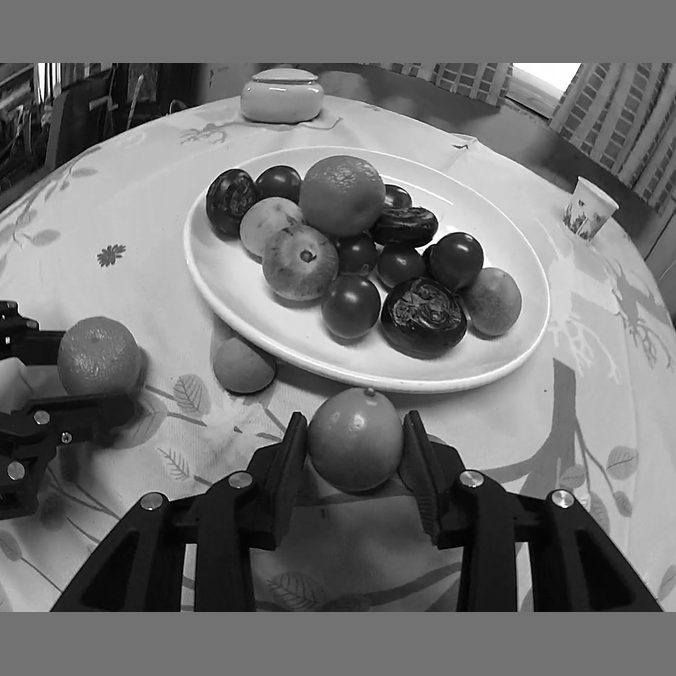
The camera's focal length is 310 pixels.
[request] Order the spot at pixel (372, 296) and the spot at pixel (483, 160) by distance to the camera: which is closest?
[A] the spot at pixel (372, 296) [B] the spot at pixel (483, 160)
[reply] [A] the spot at pixel (372, 296)
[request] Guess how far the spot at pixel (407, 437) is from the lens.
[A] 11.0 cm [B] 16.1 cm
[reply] [A] 11.0 cm
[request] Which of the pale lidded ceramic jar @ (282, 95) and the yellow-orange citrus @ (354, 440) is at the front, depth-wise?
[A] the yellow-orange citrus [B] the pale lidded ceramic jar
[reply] [A] the yellow-orange citrus
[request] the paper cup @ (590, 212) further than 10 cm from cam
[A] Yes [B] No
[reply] [A] Yes
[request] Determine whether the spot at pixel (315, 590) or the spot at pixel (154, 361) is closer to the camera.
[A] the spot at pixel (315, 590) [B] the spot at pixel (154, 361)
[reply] [A] the spot at pixel (315, 590)
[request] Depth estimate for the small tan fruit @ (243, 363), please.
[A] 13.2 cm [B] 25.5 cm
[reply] [A] 13.2 cm
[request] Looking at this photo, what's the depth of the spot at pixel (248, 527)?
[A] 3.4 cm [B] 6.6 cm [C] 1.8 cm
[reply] [B] 6.6 cm
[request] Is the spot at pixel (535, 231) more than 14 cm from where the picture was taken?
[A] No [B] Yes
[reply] [B] Yes
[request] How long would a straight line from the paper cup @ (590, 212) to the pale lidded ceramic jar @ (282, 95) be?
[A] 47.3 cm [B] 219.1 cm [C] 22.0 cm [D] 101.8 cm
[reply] [A] 47.3 cm
